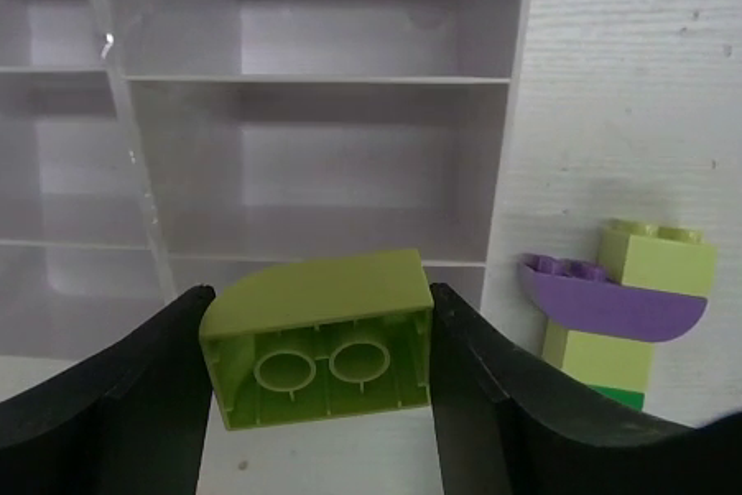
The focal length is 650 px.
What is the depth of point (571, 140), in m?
0.261
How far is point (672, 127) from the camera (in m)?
0.256
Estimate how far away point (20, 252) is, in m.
0.273
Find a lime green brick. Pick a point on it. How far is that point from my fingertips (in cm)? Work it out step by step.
Where the fingertips would meet: at (322, 299), depth ≈ 14.9 cm
Lime green brick: at (644, 255), depth ≈ 23.5 cm
Ahead = object depth - fingertip depth = 23.5 - 14.9 = 8.6 cm
Right of the fingertips ≈ 11.4 cm
Down from the fingertips ≈ -0.4 cm
Distance = √(ahead² + right² + down²) = √(8.6² + 11.4² + (-0.4)²) = 14.3 cm
